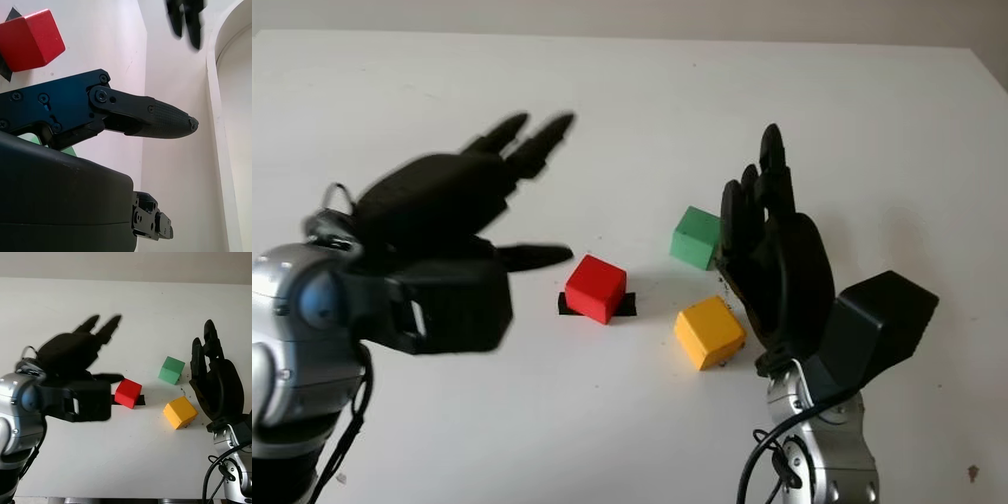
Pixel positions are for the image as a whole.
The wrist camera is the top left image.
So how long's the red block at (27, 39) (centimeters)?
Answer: 6.5
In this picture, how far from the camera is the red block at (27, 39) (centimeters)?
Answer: 19.5
